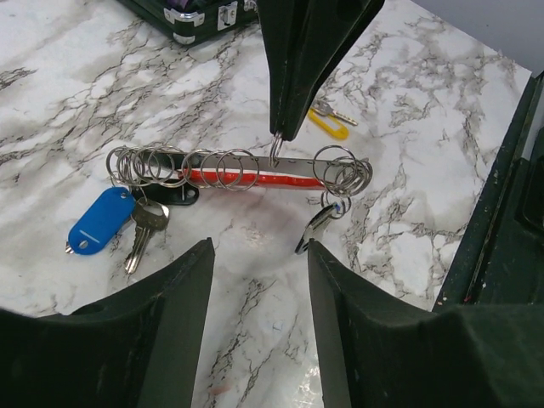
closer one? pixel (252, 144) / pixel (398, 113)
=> pixel (252, 144)
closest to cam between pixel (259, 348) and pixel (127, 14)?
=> pixel (259, 348)
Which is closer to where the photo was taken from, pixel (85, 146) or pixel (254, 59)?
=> pixel (85, 146)
